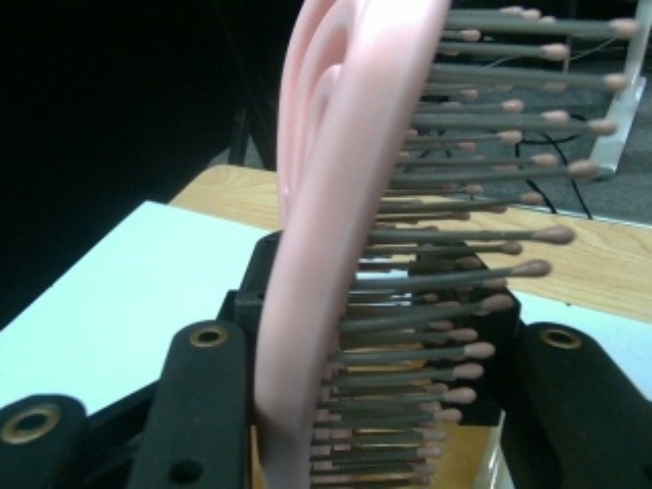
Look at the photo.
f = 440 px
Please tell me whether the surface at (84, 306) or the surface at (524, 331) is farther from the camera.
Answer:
The surface at (84, 306).
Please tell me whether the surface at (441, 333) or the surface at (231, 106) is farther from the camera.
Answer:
The surface at (231, 106).
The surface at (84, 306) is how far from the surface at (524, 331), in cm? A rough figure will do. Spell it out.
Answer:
Thirty-eight centimetres.
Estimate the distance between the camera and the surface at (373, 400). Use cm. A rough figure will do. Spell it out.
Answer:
Eight centimetres.
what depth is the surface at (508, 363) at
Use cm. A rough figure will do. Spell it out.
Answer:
Eight centimetres.
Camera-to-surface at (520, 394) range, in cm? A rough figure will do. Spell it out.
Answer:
Seven centimetres.
